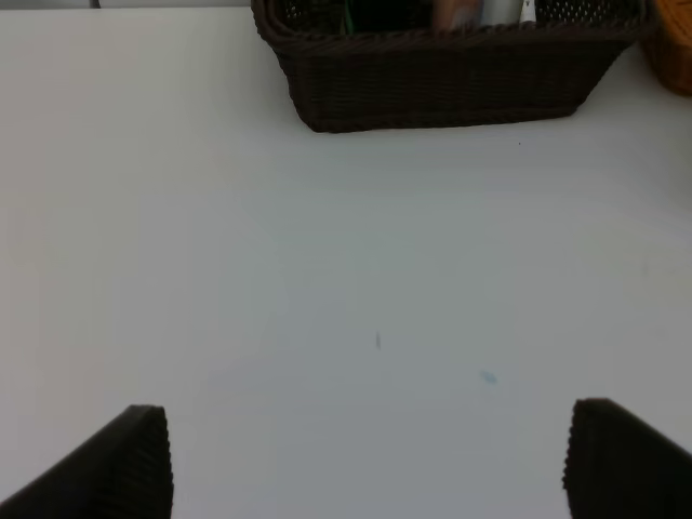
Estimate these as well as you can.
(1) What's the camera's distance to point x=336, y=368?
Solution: Approx. 41.1cm
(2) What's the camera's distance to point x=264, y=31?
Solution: Approx. 45.3cm
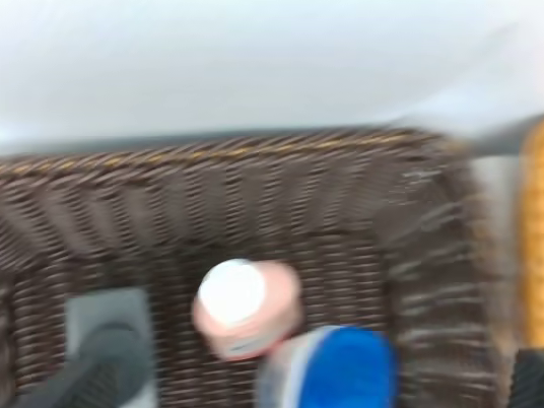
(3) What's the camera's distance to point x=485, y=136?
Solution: Approx. 40.6cm
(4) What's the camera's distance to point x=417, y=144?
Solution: Approx. 33.4cm
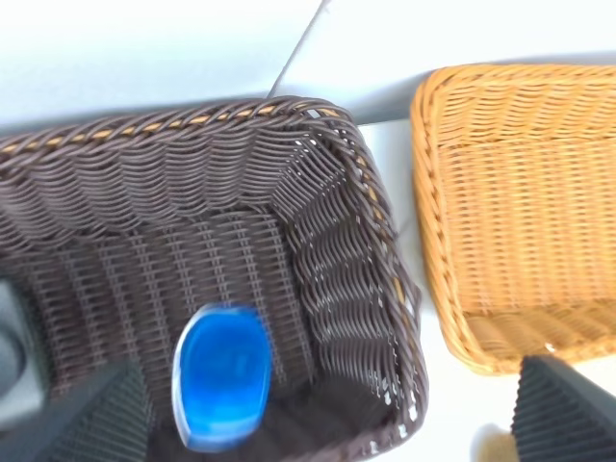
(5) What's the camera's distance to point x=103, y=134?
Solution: Approx. 28.1cm
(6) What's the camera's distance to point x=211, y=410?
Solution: Approx. 20.6cm
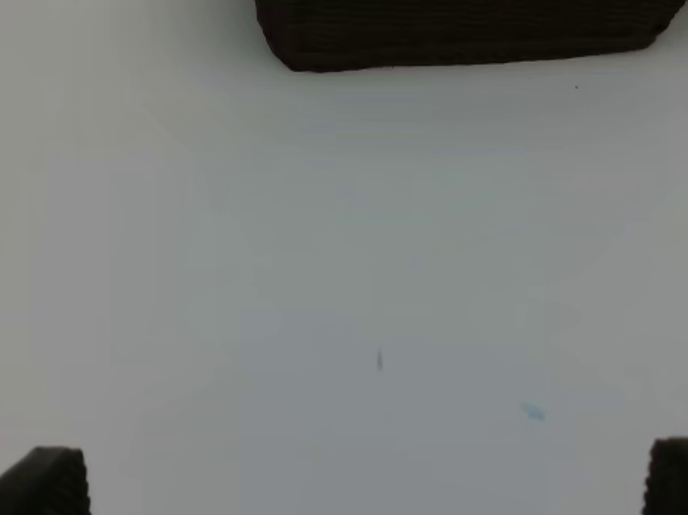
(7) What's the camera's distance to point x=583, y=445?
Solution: Approx. 40.5cm
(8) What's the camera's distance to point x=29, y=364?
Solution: Approx. 41.4cm
